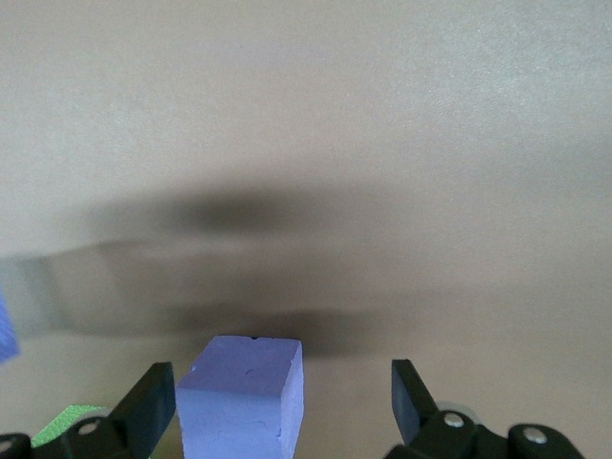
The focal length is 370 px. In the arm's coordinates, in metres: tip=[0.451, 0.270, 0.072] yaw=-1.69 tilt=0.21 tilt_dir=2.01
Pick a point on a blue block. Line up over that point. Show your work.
Blue block: at (241, 392)
Spot straight below the gripper: (310, 298)
Offset right in the image ≈ -0.028 m
Offset up in the image ≈ -0.032 m
Image right, in the arm's axes = (cos(yaw), sin(yaw)) = (cos(-1.69), sin(-1.69)) = (-0.119, -0.993)
Image up, in the arm's axes = (-sin(yaw), cos(yaw)) = (0.993, -0.119)
Move = offset right × image right + offset up × image up = -0.028 × (-0.119, -0.993) + (-0.032) × (0.993, -0.119) = (-0.028, 0.032) m
Goal = tip + move = (0.451, 0.270) + (-0.028, 0.032) = (0.423, 0.302) m
Length of the move = √((-0.028)² + 0.032²) = 0.043 m
Lined up before moving (within 0.02 m)? 0.043 ≥ 0.02, so no
